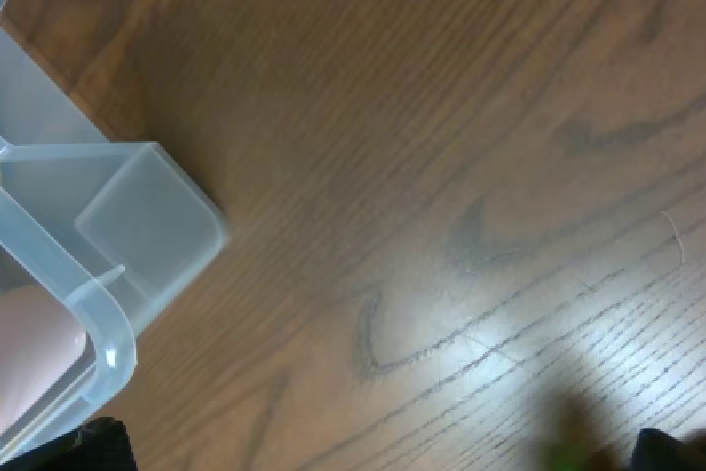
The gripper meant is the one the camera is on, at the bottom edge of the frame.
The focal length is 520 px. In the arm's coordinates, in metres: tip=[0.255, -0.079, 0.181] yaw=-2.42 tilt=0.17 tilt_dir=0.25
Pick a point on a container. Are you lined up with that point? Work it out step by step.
Container: at (98, 217)
Where the gripper would land: (429, 218)
Error right in the picture ≈ -0.194 m
Error up in the picture ≈ -0.008 m
Picture right, in the arm's axes = (cos(yaw), sin(yaw)) = (cos(-2.42), sin(-2.42)) = (-0.751, -0.661)
Picture up, in the arm's axes = (-sin(yaw), cos(yaw)) = (0.661, -0.751)
Move = error right × picture right + error up × picture up = -0.194 × (-0.751, -0.661) + (-0.008) × (0.661, -0.751) = (0.140, 0.134) m
New position = tip + move = (0.255, -0.079) + (0.140, 0.134) = (0.395, 0.055) m
Distance to move = √(0.140² + 0.134²) = 0.194 m
Lined up (within 0.02 m)? 0.194 ≥ 0.02, so no
